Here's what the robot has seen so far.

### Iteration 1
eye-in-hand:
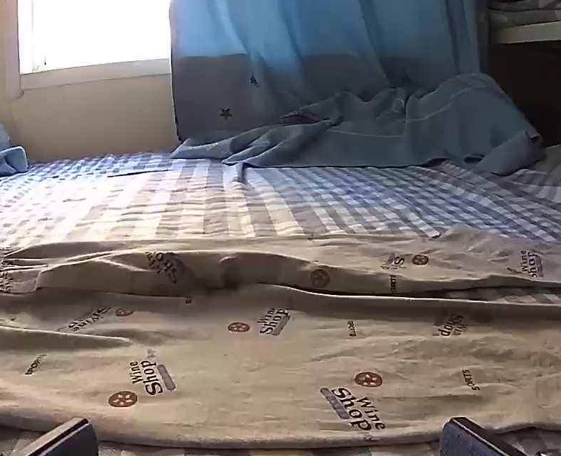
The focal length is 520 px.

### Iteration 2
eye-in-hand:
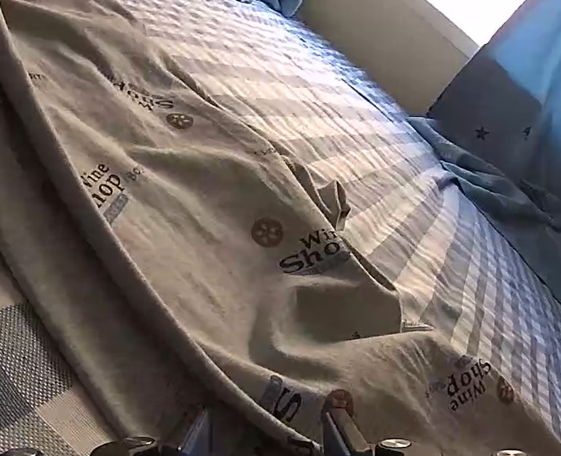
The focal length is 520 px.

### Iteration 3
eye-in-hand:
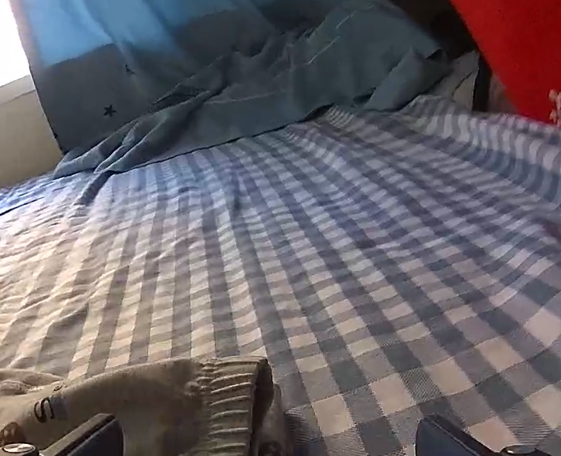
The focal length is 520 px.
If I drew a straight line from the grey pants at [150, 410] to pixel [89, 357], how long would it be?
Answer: 16.9 cm
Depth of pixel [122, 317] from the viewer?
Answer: 39.8 cm
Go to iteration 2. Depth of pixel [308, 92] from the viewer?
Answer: 71.4 cm
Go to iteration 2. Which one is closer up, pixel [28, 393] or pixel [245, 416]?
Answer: Pixel [28, 393]
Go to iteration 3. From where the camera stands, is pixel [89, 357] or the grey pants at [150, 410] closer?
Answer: The grey pants at [150, 410]
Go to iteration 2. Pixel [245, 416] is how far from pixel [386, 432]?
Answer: 5.6 cm
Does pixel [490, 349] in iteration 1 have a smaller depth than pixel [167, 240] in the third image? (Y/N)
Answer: Y
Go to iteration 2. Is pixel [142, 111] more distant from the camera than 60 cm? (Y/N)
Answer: N
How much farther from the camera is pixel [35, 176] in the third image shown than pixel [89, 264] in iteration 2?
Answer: 117.2 cm
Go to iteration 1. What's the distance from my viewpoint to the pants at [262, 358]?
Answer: 34.2 cm
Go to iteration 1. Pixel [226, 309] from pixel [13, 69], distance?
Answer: 137.8 cm
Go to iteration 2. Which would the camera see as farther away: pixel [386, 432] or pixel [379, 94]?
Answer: Pixel [379, 94]
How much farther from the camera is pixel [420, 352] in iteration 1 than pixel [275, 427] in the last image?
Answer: 13.5 cm
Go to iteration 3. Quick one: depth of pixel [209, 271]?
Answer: 44.3 cm
